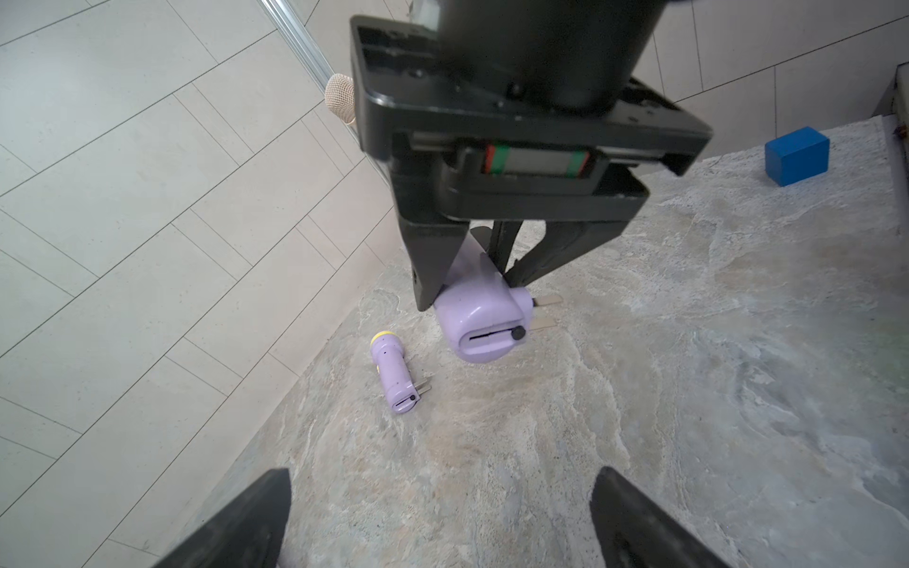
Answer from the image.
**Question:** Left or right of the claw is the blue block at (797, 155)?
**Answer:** right

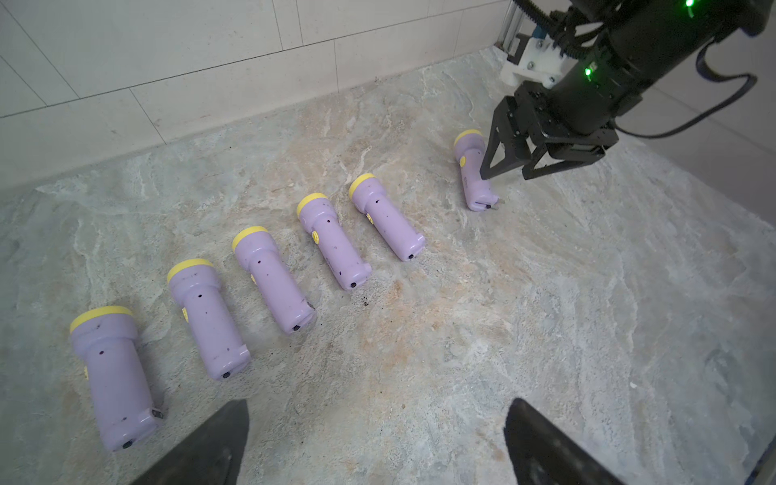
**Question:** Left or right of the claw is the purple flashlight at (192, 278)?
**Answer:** left

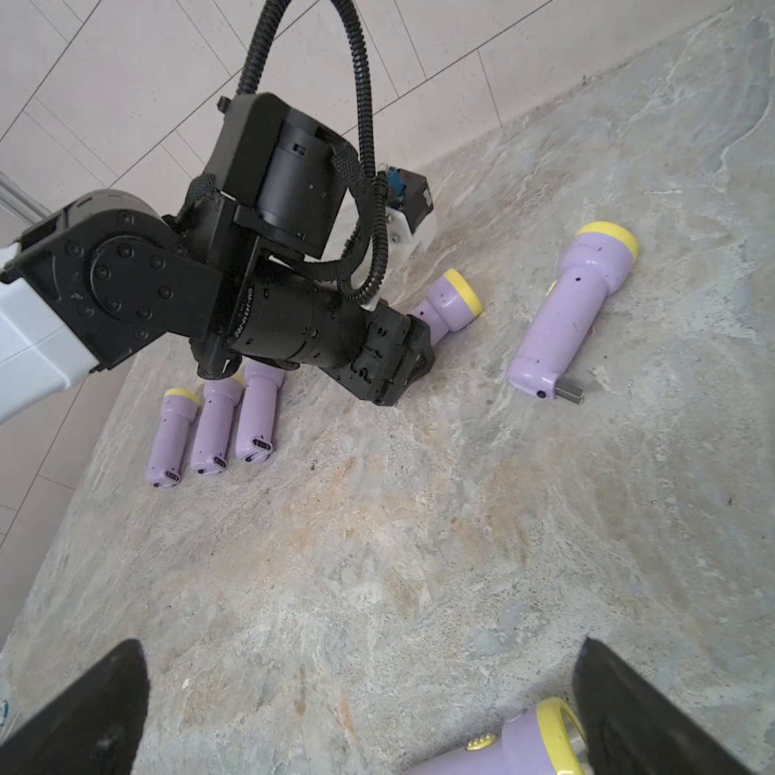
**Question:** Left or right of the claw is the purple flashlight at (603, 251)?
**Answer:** right

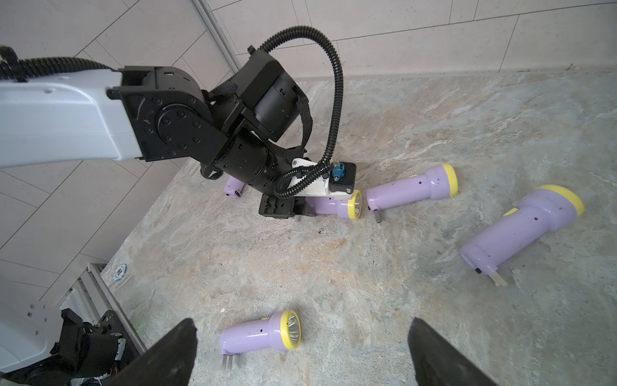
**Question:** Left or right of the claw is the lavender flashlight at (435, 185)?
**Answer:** right

